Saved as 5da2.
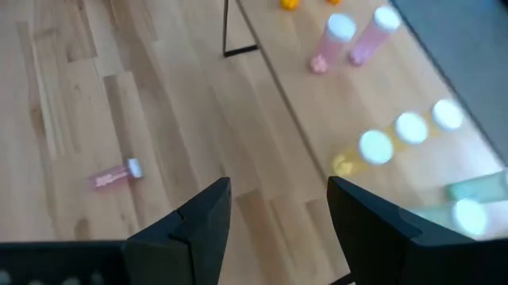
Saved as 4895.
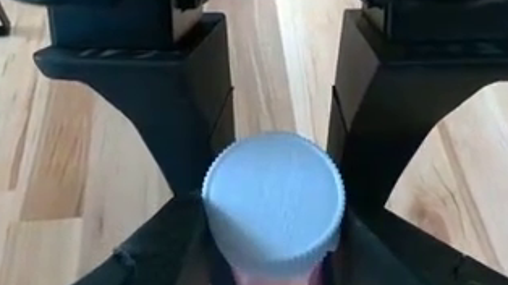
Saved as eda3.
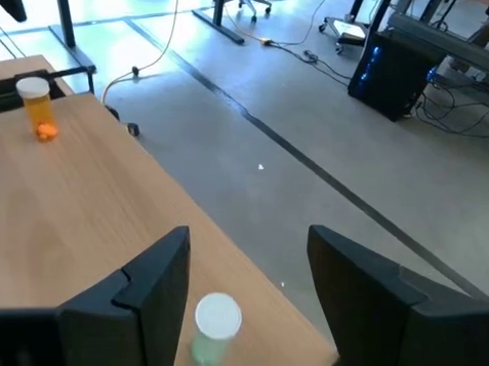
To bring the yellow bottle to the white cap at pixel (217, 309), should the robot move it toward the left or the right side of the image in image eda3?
right
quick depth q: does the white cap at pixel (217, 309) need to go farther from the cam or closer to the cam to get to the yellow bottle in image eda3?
farther
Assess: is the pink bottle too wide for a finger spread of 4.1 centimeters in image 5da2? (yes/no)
No.
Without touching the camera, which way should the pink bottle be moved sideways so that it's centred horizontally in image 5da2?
left
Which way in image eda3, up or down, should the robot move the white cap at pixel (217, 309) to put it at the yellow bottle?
up
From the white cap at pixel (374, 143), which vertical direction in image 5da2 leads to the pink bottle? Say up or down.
up
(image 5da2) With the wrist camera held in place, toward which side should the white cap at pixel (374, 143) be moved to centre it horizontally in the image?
left
